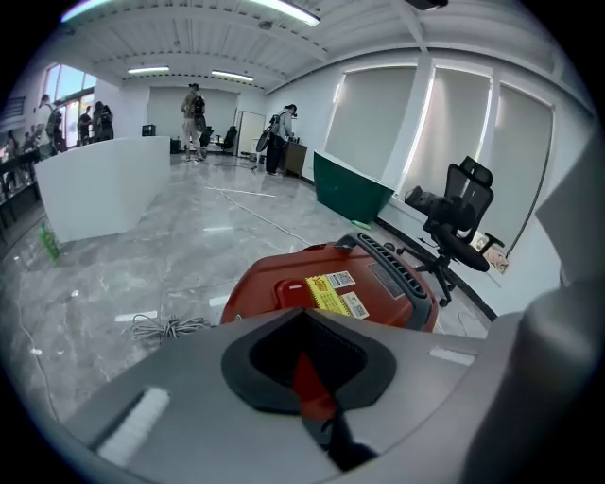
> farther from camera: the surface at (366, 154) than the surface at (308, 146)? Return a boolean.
False
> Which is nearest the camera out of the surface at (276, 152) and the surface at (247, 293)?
surface at (247, 293)
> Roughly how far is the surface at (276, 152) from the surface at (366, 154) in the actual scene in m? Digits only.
1.719
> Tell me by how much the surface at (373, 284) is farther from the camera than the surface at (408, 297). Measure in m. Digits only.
0.049
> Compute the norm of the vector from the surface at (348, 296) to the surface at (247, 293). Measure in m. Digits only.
0.104
